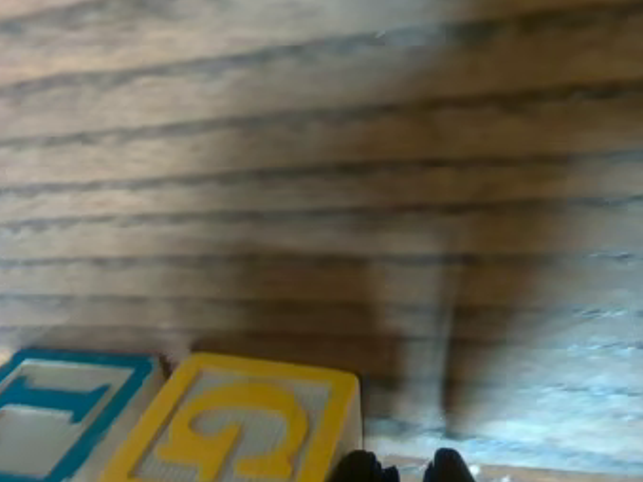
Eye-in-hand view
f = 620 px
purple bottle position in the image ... no purple bottle visible
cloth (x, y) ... cloth not found
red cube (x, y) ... no red cube visible
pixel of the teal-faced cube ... 16,446
